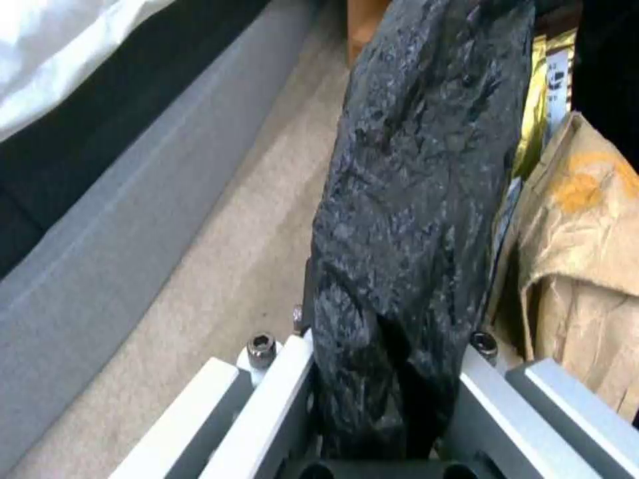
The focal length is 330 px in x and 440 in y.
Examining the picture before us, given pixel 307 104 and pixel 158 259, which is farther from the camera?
pixel 307 104

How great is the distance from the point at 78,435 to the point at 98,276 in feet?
0.619

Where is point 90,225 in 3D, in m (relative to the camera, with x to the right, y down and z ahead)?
(-0.320, -0.018, 0.450)

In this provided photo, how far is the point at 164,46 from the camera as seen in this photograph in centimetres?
48.9

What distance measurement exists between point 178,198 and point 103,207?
0.423 ft

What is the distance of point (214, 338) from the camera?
1.789 feet

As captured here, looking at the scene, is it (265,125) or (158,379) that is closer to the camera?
(158,379)

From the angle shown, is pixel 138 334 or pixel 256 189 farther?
pixel 256 189

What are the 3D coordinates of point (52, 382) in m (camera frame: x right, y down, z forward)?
(-0.393, 0.154, 0.475)

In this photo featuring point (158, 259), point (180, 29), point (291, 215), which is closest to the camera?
point (180, 29)

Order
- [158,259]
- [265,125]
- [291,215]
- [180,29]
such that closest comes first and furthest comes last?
[180,29]
[158,259]
[291,215]
[265,125]

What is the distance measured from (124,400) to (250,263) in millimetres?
257

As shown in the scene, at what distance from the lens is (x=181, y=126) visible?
21.33 inches

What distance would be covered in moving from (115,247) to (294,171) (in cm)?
35.3

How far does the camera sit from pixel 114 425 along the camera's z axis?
49.5cm

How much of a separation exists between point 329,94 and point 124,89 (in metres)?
0.483

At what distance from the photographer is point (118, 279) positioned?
512 mm

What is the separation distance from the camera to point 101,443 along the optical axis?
0.485m

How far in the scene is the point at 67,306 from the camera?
0.454 meters

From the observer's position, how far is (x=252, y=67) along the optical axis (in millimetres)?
682

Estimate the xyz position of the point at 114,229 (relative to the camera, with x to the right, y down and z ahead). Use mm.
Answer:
(-305, -15, 481)

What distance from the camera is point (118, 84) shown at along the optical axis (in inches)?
17.63

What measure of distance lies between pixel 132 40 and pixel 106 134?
0.104m
